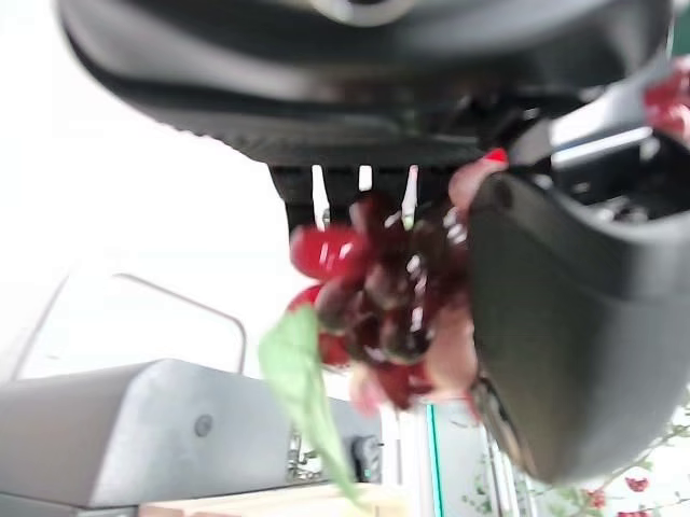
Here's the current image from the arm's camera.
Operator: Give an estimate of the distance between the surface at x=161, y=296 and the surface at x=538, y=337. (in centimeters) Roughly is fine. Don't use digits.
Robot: eighty-four centimetres
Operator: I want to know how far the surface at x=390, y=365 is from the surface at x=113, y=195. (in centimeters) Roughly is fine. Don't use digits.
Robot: eighty-six centimetres
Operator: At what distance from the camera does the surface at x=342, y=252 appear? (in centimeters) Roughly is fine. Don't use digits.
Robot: ten centimetres
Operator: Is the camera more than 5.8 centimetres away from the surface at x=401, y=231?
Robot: yes
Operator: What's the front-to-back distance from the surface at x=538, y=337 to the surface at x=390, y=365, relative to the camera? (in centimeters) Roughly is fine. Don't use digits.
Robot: three centimetres
